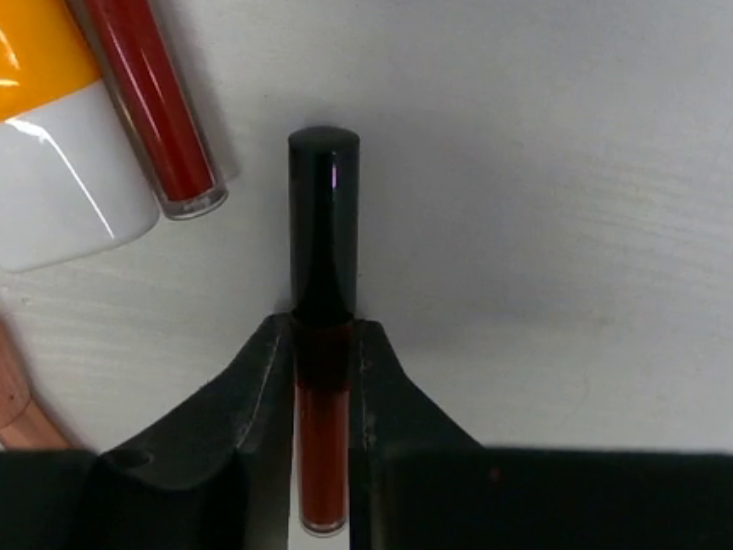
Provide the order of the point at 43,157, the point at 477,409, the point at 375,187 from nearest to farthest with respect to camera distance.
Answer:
the point at 43,157, the point at 375,187, the point at 477,409

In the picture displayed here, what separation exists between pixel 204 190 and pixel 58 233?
0.086ft

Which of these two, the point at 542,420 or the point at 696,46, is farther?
the point at 542,420

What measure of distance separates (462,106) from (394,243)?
0.031 meters

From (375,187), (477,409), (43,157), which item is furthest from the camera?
(477,409)

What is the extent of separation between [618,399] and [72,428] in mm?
134

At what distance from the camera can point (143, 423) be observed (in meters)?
0.160

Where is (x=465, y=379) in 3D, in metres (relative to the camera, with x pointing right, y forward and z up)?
(0.023, 0.159, -0.025)

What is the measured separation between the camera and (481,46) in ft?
0.387

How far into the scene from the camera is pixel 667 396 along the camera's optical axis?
0.544 ft

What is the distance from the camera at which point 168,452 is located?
74 millimetres

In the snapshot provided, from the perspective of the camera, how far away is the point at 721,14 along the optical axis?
0.386ft

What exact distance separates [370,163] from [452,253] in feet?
0.089

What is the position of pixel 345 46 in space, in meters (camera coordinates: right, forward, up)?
(-0.004, 0.116, 0.041)

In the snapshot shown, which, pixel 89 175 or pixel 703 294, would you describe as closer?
pixel 89 175

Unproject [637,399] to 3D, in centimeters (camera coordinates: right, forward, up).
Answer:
(6.7, 16.6, -3.1)

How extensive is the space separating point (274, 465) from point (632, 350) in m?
0.098

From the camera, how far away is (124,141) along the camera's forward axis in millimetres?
110

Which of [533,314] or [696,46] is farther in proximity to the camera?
[533,314]

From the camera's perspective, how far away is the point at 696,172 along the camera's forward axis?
0.440 feet

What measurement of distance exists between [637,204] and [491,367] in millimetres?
49

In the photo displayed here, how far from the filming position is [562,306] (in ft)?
0.490

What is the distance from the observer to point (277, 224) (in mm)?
134
